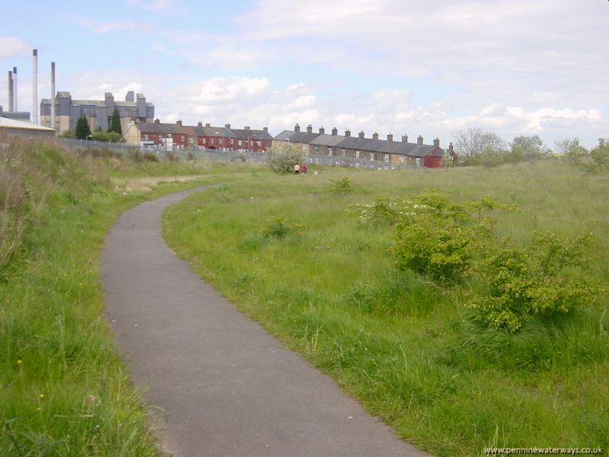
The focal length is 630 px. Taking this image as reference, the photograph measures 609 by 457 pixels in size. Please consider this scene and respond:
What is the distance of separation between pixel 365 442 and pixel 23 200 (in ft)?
33.0

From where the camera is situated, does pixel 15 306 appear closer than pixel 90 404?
No

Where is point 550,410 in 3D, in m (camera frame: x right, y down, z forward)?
(1.91, 1.41, 4.91)

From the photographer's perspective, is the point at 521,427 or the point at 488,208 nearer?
the point at 521,427

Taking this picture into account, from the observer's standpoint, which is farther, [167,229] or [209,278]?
[167,229]

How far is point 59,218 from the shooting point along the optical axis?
15.1m

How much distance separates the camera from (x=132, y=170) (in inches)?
1718

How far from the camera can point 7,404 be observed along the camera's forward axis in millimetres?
4379

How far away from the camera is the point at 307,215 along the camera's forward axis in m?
15.7

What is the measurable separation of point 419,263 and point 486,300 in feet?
6.74

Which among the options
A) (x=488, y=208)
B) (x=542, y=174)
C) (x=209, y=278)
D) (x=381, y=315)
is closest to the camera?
(x=381, y=315)

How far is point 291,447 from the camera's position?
4.62 m

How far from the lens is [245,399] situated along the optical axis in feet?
18.0

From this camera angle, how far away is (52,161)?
24.3 meters

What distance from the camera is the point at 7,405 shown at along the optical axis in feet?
14.3

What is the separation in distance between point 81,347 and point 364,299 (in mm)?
3650

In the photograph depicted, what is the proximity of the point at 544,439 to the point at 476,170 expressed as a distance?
34.4 meters

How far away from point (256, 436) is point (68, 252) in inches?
298

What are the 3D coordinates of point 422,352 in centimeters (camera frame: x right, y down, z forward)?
(118, 123, 630)

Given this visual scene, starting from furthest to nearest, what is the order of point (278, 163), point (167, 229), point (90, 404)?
point (278, 163), point (167, 229), point (90, 404)

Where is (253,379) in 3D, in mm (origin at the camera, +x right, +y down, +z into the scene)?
(-487, 1433, 6008)

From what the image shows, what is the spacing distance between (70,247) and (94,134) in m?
61.7

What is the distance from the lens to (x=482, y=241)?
8.14 meters
